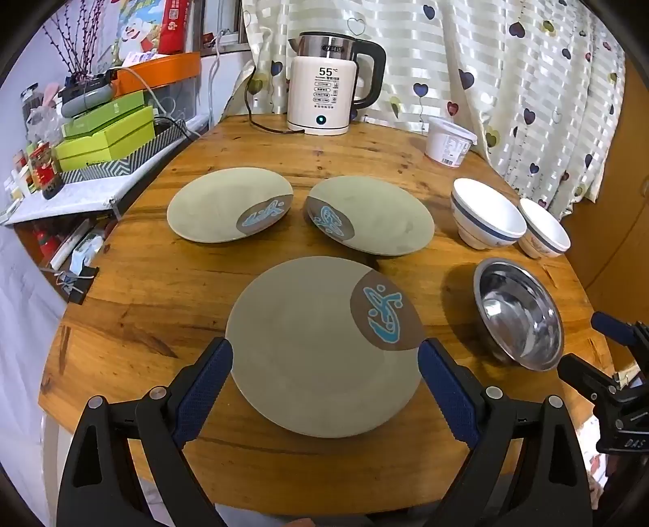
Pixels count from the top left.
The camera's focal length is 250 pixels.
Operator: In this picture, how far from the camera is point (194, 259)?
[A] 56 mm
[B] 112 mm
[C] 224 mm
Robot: C
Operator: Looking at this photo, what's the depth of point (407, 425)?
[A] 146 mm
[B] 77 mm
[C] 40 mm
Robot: A
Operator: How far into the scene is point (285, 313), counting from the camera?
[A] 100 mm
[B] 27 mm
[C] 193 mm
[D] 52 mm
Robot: C
